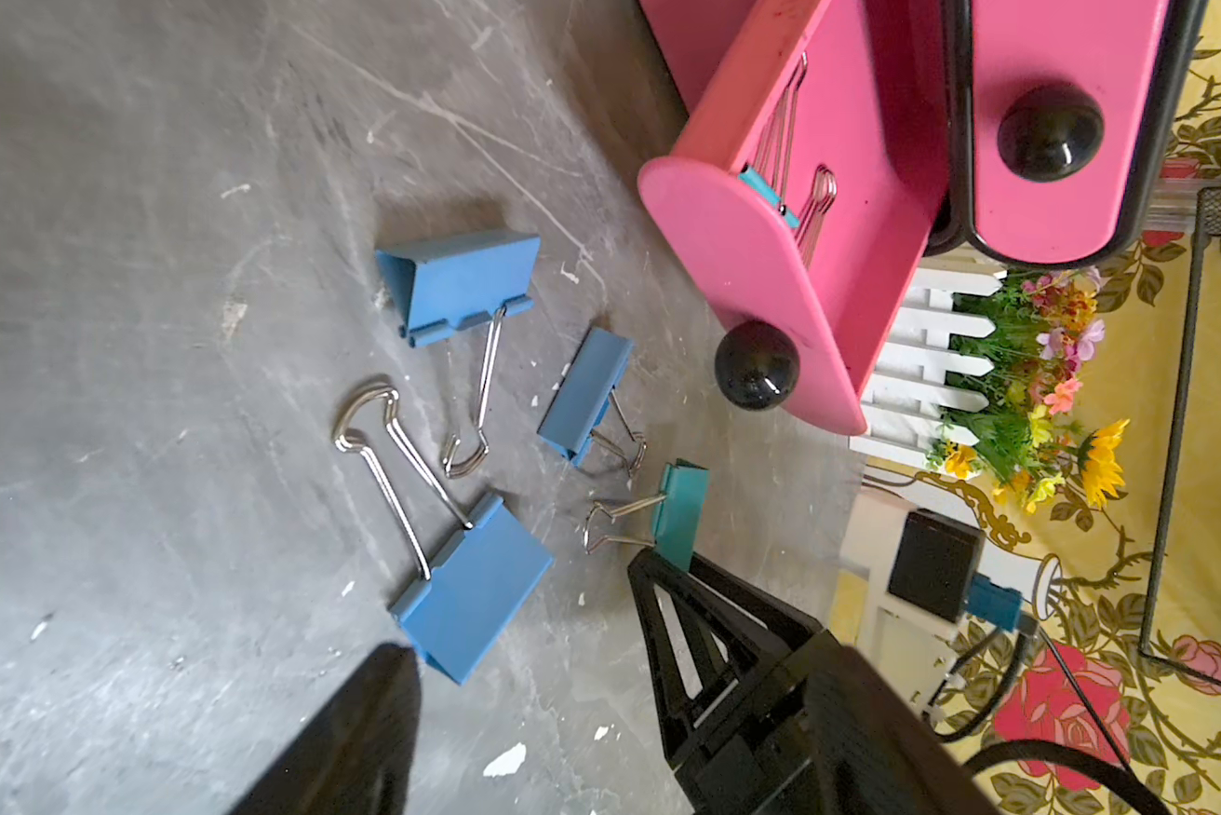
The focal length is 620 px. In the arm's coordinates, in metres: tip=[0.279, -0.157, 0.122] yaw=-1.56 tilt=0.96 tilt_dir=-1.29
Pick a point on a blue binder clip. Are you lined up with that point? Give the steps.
Blue binder clip: at (461, 605)
Going straight down, the gripper lands at: (243, 466)
Error right in the picture ≈ 0.055 m
Error up in the picture ≈ -0.066 m
Picture right, in the arm's axes = (cos(yaw), sin(yaw)) = (cos(-1.56), sin(-1.56)) = (0.011, -1.000)
Picture up, in the arm's axes = (-sin(yaw), cos(yaw)) = (1.000, 0.011)
Move = error right × picture right + error up × picture up = 0.055 × (0.011, -1.000) + (-0.066) × (1.000, 0.011) = (-0.065, -0.056) m
Goal = tip + move = (0.279, -0.157) + (-0.065, -0.056) = (0.214, -0.213) m
Distance to move = √((-0.065)² + (-0.056)²) = 0.086 m
Lined up (within 0.02 m)? 0.086 ≥ 0.02, so no
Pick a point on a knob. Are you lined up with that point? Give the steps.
Knob: at (1050, 131)
Going straight down, the gripper lands at: (243, 466)
Error right in the picture ≈ 0.208 m
Error up in the picture ≈ 0.080 m
Picture right, in the arm's axes = (cos(yaw), sin(yaw)) = (cos(-1.56), sin(-1.56)) = (0.011, -1.000)
Picture up, in the arm's axes = (-sin(yaw), cos(yaw)) = (1.000, 0.011)
Move = error right × picture right + error up × picture up = 0.208 × (0.011, -1.000) + 0.080 × (1.000, 0.011) = (0.082, -0.207) m
Goal = tip + move = (0.279, -0.157) + (0.082, -0.207) = (0.361, -0.364) m
Distance to move = √(0.082² + (-0.207)²) = 0.223 m
Lined up (within 0.02 m)? 0.223 ≥ 0.02, so no
